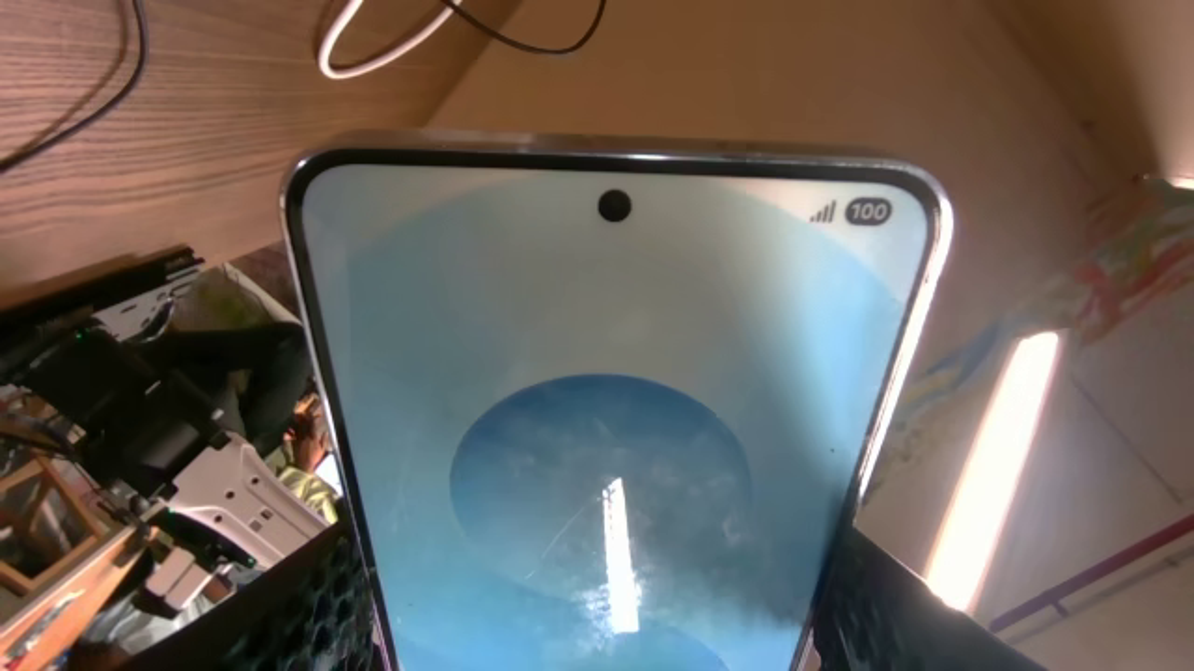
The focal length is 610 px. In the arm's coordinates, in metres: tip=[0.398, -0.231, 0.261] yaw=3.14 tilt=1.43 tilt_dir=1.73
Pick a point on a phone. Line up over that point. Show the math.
Phone: pixel (616, 315)
Going straight down, the gripper lands at: (591, 551)
Offset right in the picture ≈ 0.033 m
Offset up in the picture ≈ 0.014 m
Picture right, in the arm's axes = (cos(yaw), sin(yaw)) = (cos(3.14), sin(3.14)) = (-1.000, 0.002)
Picture up, in the arm's axes = (-sin(yaw), cos(yaw)) = (-0.002, -1.000)
Move = offset right × picture right + offset up × picture up = 0.033 × (-1.000, 0.002) + 0.014 × (-0.002, -1.000) = (-0.033, -0.014) m
Goal = tip + move = (0.398, -0.231) + (-0.033, -0.014) = (0.365, -0.245) m
Length of the move = √((-0.033)² + (-0.014)²) = 0.036 m
Lined up already (within 0.02 m)? 0.036 ≥ 0.02, so no
